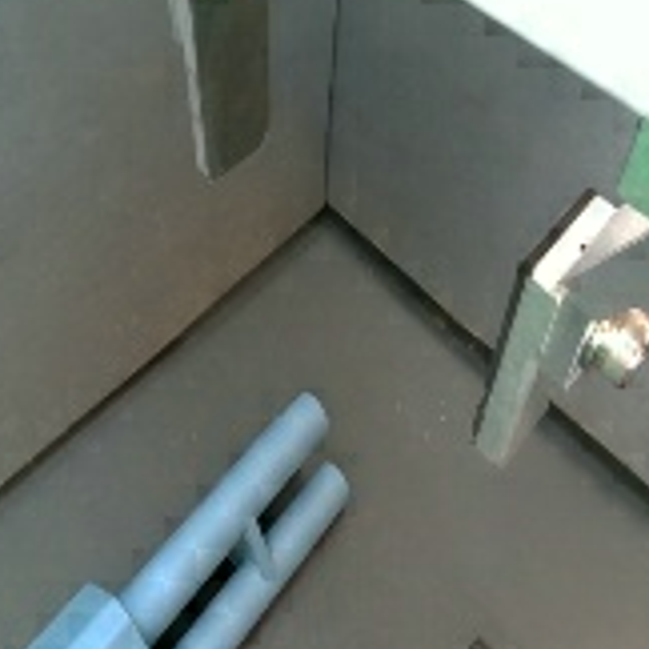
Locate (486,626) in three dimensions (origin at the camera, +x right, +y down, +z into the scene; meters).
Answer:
(0.075, 0.105, 0.282)

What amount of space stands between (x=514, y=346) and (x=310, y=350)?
24.9 cm

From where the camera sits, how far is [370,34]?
1.328ft

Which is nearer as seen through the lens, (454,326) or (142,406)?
(142,406)

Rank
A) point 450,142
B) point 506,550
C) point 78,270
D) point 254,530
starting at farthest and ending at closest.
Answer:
point 450,142 → point 78,270 → point 506,550 → point 254,530

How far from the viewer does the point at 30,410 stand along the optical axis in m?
0.315

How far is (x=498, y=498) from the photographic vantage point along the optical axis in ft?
1.039

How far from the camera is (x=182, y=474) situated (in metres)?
0.321

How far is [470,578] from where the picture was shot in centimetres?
29.4

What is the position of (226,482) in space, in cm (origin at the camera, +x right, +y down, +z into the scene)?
(-4.2, 5.1, 26.5)

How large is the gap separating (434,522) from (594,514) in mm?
82

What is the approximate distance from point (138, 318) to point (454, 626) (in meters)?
0.205

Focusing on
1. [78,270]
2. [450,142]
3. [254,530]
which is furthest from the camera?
[450,142]

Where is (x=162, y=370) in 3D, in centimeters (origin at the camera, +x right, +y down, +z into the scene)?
(-9.2, 2.0, 35.4)

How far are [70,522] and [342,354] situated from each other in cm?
16.1

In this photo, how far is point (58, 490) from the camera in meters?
0.314

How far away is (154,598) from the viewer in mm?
234

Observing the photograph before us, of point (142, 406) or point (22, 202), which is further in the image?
point (142, 406)

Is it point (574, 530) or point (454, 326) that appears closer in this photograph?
point (574, 530)

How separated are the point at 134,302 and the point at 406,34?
0.664 ft

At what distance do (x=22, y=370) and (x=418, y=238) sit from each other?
0.744ft

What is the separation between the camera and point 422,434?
33.6 centimetres

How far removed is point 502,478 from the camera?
323mm
